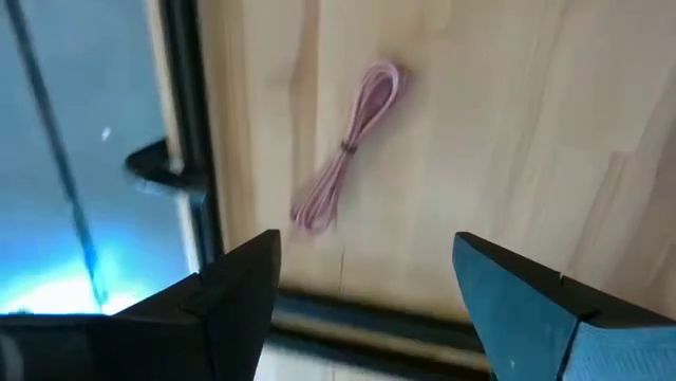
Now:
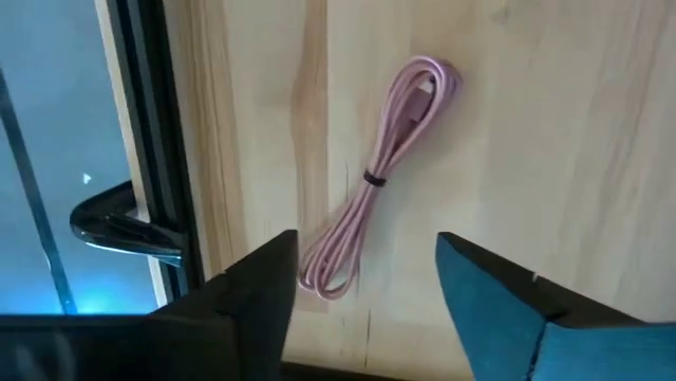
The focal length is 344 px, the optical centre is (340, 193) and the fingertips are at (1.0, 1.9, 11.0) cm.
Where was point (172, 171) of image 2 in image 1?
[200, 128]
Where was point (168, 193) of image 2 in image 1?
[196, 146]
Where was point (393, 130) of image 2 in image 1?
[361, 112]
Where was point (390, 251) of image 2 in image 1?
[359, 202]
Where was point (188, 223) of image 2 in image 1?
[209, 168]
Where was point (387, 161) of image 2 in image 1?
[357, 134]
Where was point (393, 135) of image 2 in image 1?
[361, 117]
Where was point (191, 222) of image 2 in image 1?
[211, 167]
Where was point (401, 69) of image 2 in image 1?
[369, 68]
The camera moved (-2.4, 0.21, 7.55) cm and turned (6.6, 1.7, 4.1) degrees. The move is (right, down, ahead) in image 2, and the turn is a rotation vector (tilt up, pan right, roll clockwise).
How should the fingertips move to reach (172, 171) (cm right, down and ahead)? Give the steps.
Same point in image 1: (200, 128)
Lens distortion: small
Corrected for the turn = (200, 128) rotated by (-6.6, -1.7, -4.1) degrees = (187, 178)
Shift in x = 187 - 172 = 15 px
Pixels from centre = 187 - 340 = -153 px
Depth = (focal length * move right - pixels from centre * move ahead) / shift = (344 * (-2.4) - (-153) * 7.55) / 15 = (-825.6 - (-1155.15)) / 15 = 329.55 / 15 = 22.0 cm
Right of the camera = (x - centre x) * depth / focal length = (172 - 340) * 22.0 / 344 = -10.7 cm
Down from the camera = (y - centre y) * depth / focal length = (171 - 193) * 22.0 / 344 = -1.4 cm
Offset = (right, down, depth) - fingertips = (-10.7, -1.4, 22.0) - (1.0, 1.9, 11.0) = (-11.7, -3.3, 11.0) cm
Is that point where the fingertips would close? no
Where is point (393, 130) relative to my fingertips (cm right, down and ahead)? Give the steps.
Same point in image 1: (361, 112)
Lens distortion: small
Corrected for the turn = (361, 112) rotated by (-6.6, -1.7, -4.1) degrees = (346, 152)
Shift in x = 346 - 393 = -47 px
Pixels from centre = 346 - 340 = 6 px
Depth = (focal length * move right - pixels from centre * move ahead) / shift = (344 * (-2.4) - 6 * 7.55) / (-47) = (-825.6 - 45.3) / (-47) = -870.9 / (-47) = 18.5 cm
Right of the camera = (x - centre x) * depth / focal length = (393 - 340) * 18.5 / 344 = 2.9 cm
Down from the camera = (y - centre y) * depth / focal length = (130 - 193) * 18.5 / 344 = -3.4 cm
Offset = (right, down, depth) - fingertips = (2.9, -3.4, 18.5) - (1.0, 1.9, 11.0) = (1.9, -5.3, 7.5) cm
Is that point where the fingertips would close? no
